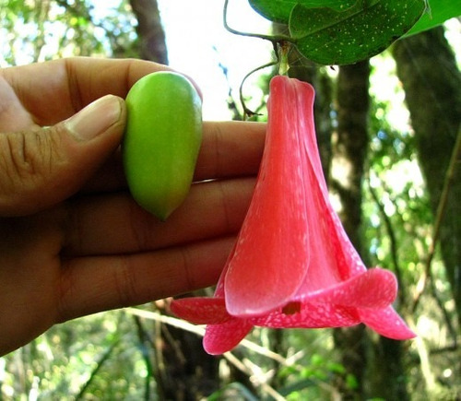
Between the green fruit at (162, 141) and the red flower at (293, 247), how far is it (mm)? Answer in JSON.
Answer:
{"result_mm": 64}
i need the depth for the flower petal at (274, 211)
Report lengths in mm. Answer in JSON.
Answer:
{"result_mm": 255}
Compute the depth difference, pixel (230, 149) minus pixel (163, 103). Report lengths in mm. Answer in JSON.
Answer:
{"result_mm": 83}
